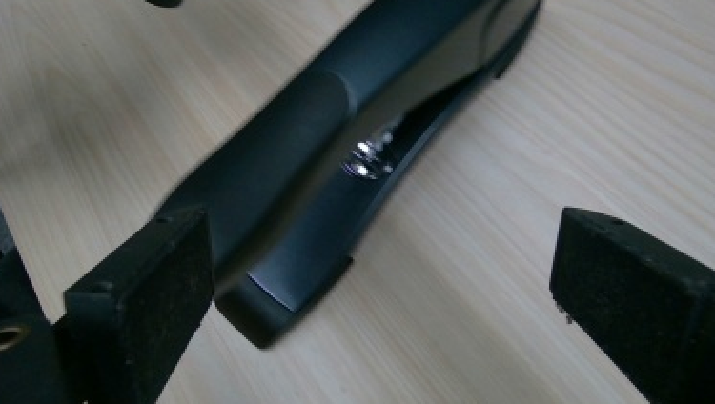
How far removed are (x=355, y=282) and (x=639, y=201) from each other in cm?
14.3

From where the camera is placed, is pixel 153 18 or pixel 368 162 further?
pixel 153 18

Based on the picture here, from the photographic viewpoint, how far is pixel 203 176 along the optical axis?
0.477ft

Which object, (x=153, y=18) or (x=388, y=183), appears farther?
(x=153, y=18)

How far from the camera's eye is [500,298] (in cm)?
19.6

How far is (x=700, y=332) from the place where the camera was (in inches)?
2.48

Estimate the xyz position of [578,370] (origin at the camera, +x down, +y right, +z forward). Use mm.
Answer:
(73, 96, 182)

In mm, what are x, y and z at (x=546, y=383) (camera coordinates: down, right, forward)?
(79, 82, 182)

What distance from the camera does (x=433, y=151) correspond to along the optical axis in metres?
0.23

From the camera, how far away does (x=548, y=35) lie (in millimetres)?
239

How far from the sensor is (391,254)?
0.21 m

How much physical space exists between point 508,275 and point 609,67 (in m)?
0.13

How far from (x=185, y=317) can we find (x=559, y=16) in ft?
0.84

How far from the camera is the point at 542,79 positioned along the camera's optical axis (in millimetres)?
230

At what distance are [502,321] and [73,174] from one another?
10.46 inches

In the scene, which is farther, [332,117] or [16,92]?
[16,92]

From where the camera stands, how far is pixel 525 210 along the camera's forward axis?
0.21 metres

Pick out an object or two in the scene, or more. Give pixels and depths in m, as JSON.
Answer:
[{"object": "stapler", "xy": [342, 143], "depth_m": 0.150}]
